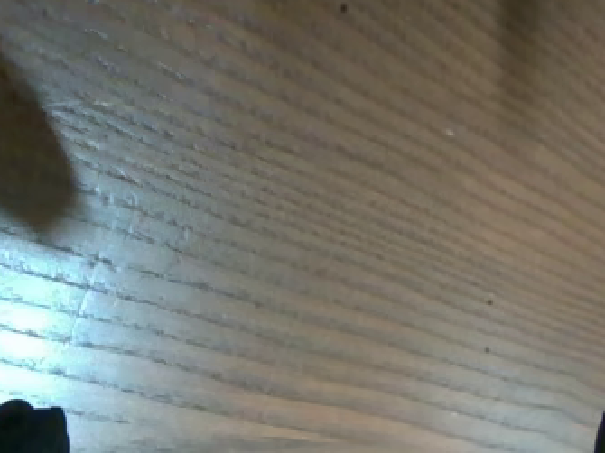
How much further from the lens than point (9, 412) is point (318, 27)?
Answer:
25 mm
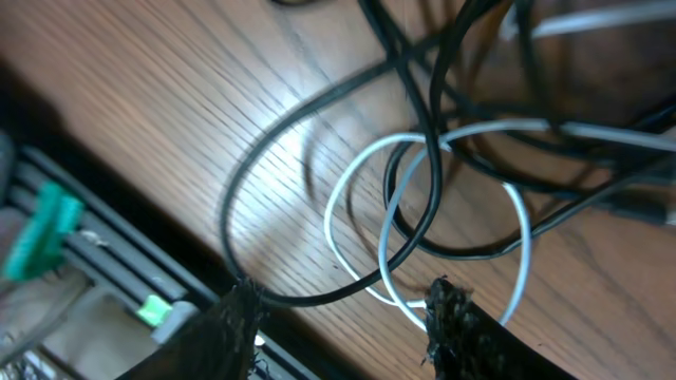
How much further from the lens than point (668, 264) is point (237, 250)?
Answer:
58 mm
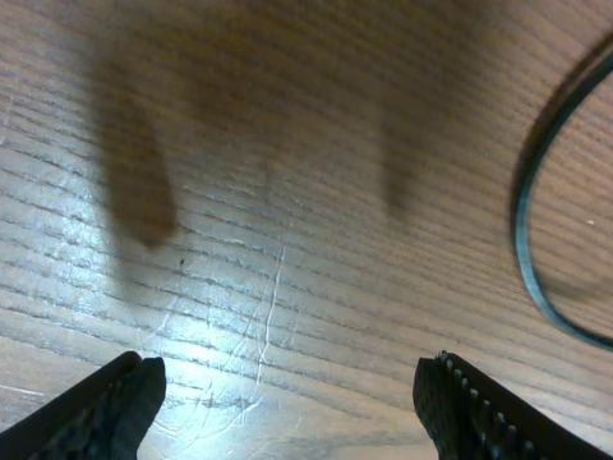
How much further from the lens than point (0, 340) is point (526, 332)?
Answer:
44 mm
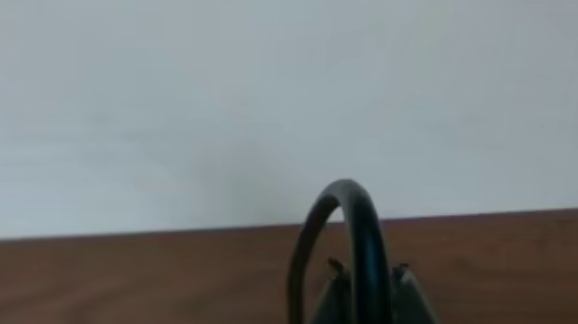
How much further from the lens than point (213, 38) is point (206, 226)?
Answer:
151 mm
